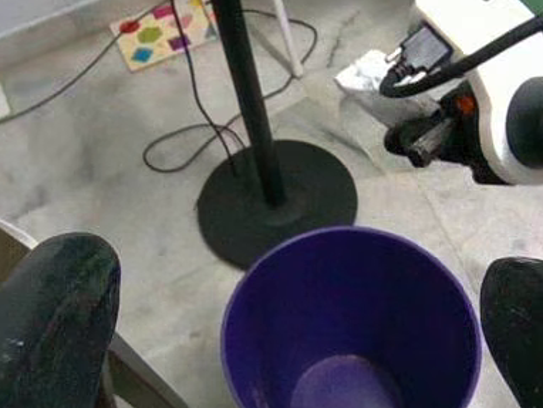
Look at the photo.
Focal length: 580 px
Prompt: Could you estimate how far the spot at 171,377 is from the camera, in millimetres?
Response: Approximately 872 mm

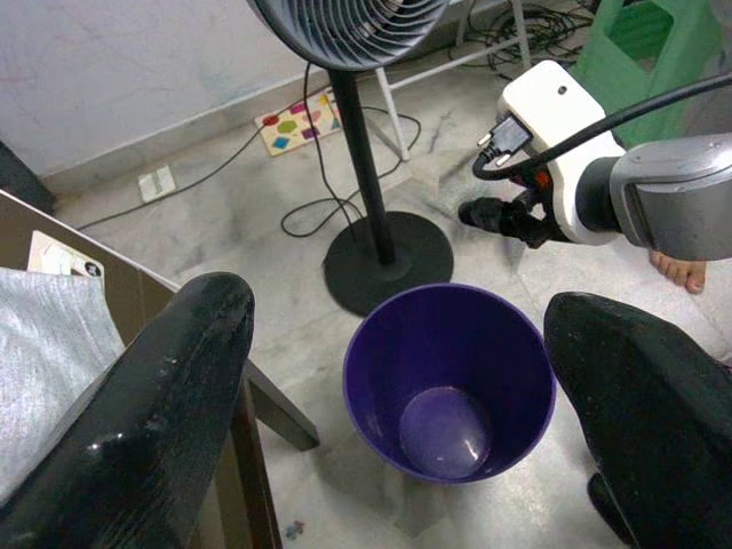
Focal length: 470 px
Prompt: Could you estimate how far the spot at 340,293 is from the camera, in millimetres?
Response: Approximately 973 mm

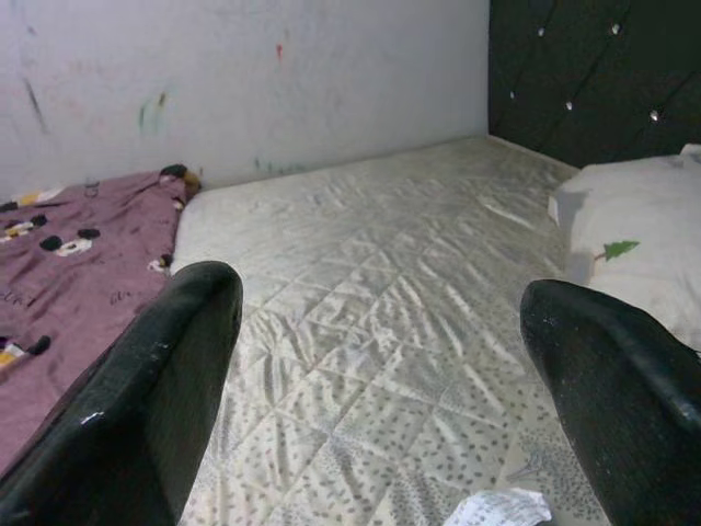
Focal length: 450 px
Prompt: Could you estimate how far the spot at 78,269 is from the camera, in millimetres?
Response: Approximately 984 mm

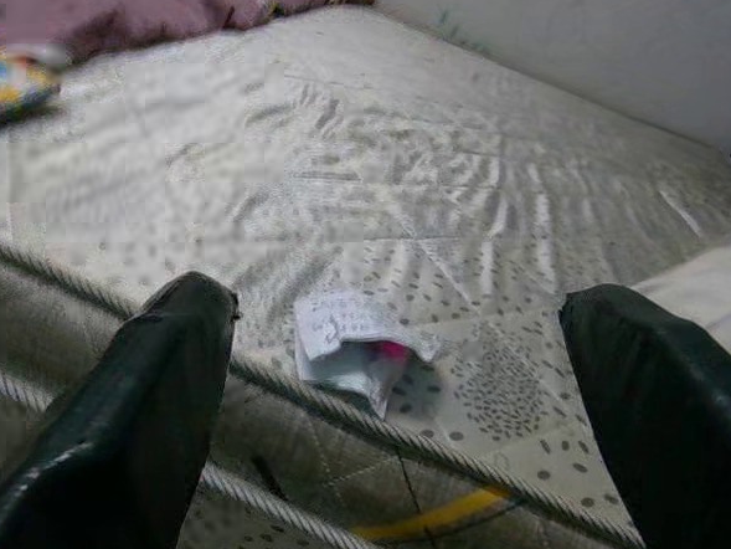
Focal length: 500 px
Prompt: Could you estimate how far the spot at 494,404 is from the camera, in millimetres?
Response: Approximately 312 mm

